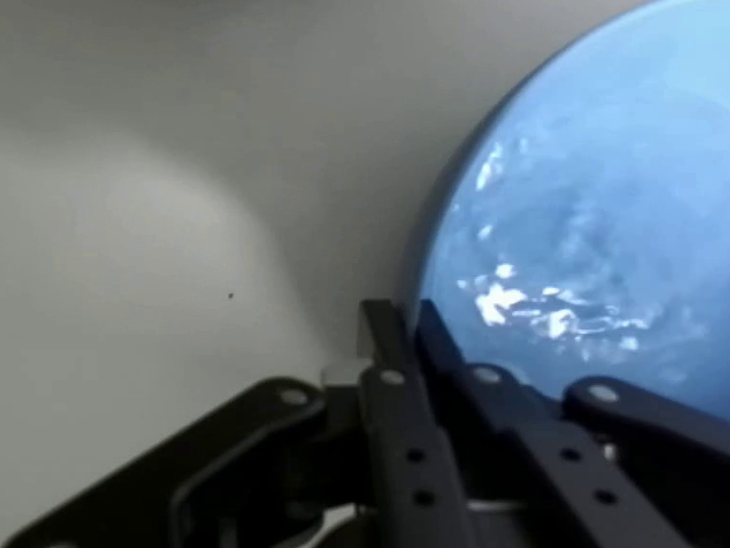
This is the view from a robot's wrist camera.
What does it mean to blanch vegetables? Boil briefly, then cool in ice water
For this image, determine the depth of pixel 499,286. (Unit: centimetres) 19.9
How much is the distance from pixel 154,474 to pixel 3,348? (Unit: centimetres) 12.8
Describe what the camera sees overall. A black gripper reaches in from the bottom of the view, with its fingertips at the rim of a round, shiny blue dish. The dish is on a plain pale surface with soft shadows across it. A small dark speck is visible on the surface to the left.
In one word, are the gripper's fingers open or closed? Closed
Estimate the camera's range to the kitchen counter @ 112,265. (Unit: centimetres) 20.3
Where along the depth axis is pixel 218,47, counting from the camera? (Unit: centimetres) 20.1
